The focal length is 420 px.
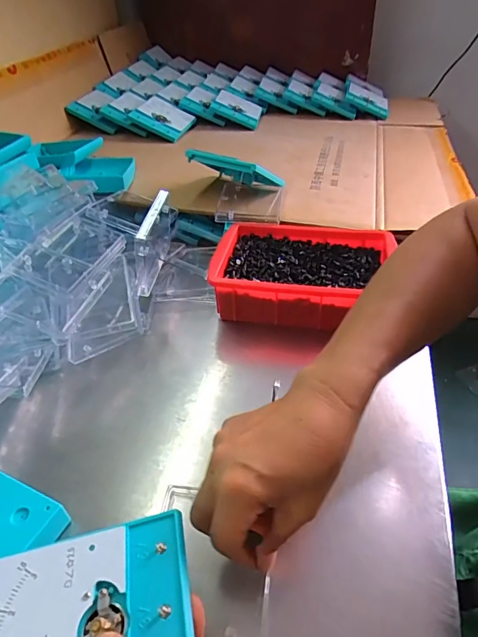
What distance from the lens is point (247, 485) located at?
0.769 feet

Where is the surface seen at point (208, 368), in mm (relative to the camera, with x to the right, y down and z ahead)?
(-31, 51, 429)

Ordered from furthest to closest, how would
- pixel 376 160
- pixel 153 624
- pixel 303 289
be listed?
pixel 376 160 → pixel 303 289 → pixel 153 624

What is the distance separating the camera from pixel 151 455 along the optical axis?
14.00 inches

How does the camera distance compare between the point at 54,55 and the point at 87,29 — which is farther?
the point at 87,29

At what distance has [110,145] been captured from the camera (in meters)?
0.732

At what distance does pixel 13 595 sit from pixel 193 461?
153 mm

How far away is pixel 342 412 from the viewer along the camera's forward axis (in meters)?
0.255

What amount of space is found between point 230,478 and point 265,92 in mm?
879

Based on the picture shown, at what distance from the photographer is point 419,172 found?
65.8 cm

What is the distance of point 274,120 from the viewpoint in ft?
2.851

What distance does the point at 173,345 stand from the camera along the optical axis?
1.523 feet

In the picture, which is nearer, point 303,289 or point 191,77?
point 303,289

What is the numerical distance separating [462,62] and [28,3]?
1.010 meters

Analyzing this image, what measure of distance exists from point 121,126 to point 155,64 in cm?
34.3

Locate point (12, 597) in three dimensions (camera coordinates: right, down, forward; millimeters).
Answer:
(-120, 147, 222)

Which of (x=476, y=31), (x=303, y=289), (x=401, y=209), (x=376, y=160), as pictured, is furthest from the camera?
(x=476, y=31)

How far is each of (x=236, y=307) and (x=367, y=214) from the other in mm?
239

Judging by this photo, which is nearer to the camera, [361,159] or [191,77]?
[361,159]

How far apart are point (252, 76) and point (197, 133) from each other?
313 mm

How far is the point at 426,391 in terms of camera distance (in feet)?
1.245

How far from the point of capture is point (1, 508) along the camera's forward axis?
0.302m

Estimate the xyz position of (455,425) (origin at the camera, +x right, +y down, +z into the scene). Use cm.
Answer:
(59.9, 29.6, 116.3)
